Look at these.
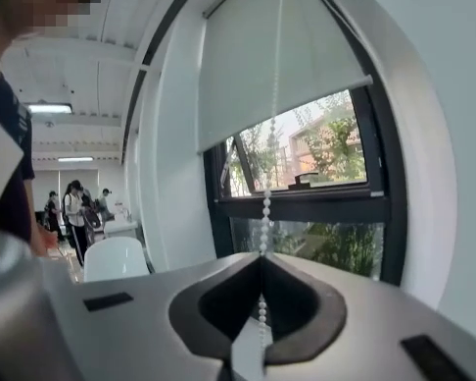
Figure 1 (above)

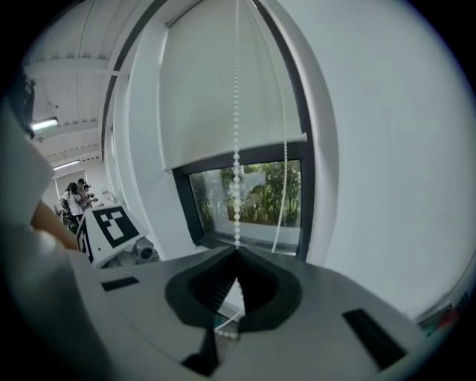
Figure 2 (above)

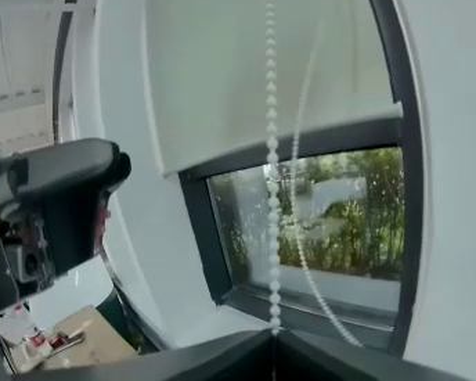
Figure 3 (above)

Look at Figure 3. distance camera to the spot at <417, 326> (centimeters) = 27.2
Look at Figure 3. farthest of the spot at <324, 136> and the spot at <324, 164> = spot at <324, 164>
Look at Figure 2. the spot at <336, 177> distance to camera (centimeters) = 12.9
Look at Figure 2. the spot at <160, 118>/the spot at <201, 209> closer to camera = spot at <160, 118>
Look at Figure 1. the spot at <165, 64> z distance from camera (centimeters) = 62.4
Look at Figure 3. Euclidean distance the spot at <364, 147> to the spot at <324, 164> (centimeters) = 23.3
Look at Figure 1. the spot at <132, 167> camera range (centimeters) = 262.0
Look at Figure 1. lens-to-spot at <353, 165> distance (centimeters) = 43.8
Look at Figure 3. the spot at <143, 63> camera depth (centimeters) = 74.9
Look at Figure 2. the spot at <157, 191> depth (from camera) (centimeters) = 59.2
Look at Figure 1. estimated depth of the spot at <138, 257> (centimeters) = 137.1
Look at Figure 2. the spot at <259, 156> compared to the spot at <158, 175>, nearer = spot at <259, 156>
